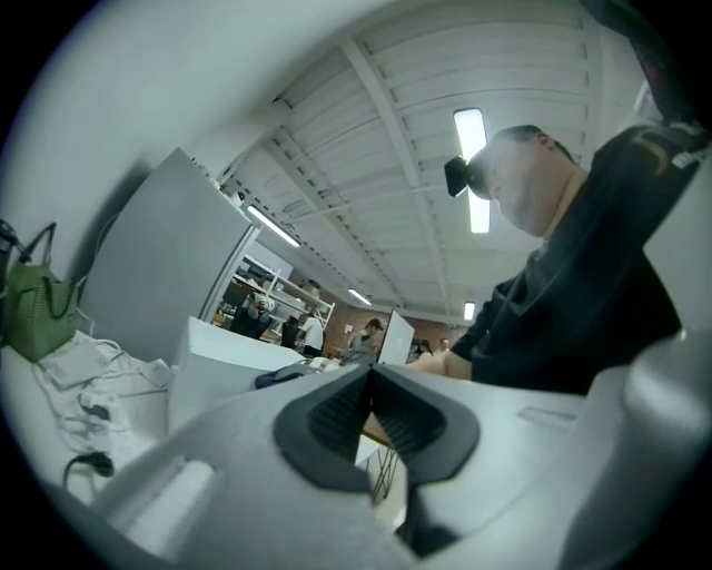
measured depth of the surface at x=419, y=242 (m) = 2.52
the surface at x=315, y=190 distance from viewpoint (m) = 2.21
the surface at x=315, y=190 / the surface at x=419, y=233 distance (m) = 1.65
the surface at x=419, y=233 distance to camera (m) = 2.35
measured depth of the surface at x=423, y=266 (m) = 3.13
camera distance the surface at x=255, y=275 minus the surface at x=508, y=259 (m) = 1.19
the surface at x=218, y=360 distance from viewpoint (m) = 0.26
